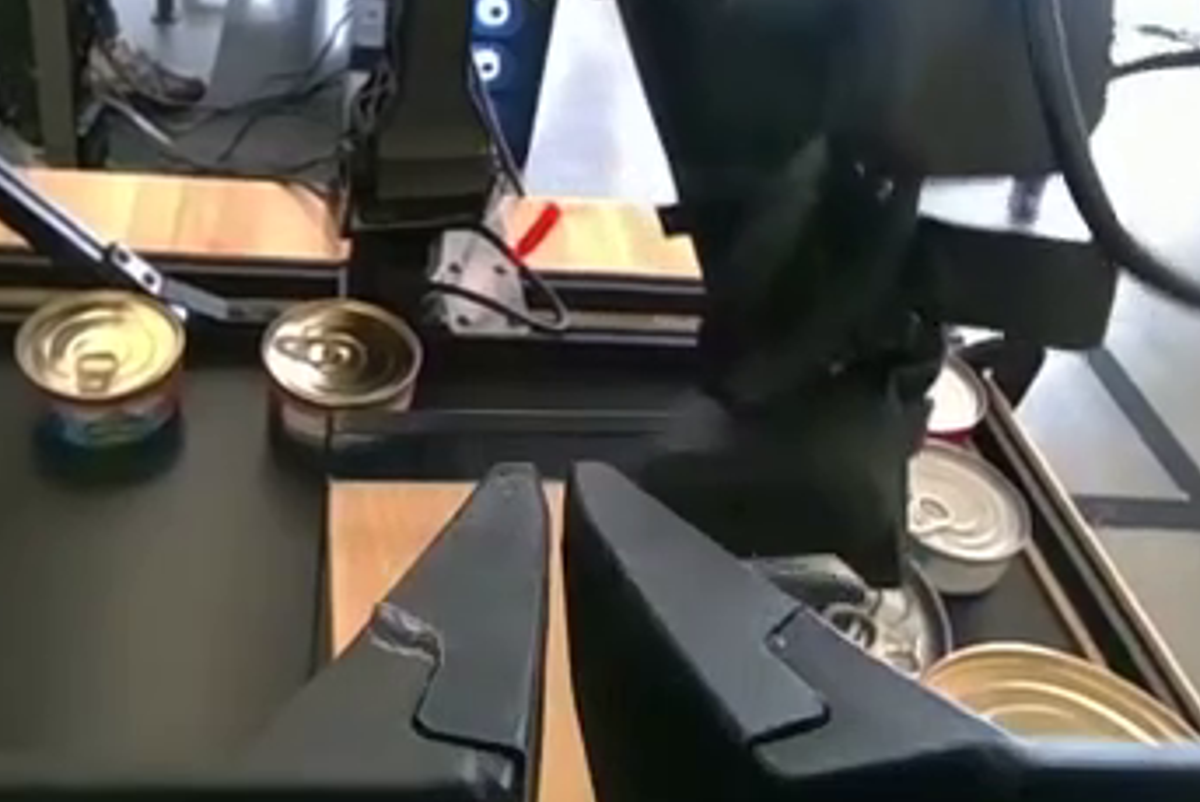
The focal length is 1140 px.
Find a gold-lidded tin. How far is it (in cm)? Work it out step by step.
Position in the image: (103, 337)
Edge pixels: (26, 371), (180, 371)
Apparent size = 180 - 26 = 154 px
Real size ≈ 7.8 cm
Depth = focal length * real size / apparent size = 1140 * 7.8 / 154 = 57.7 cm
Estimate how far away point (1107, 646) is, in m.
0.596
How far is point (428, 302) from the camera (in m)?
0.690
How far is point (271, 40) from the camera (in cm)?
249.9
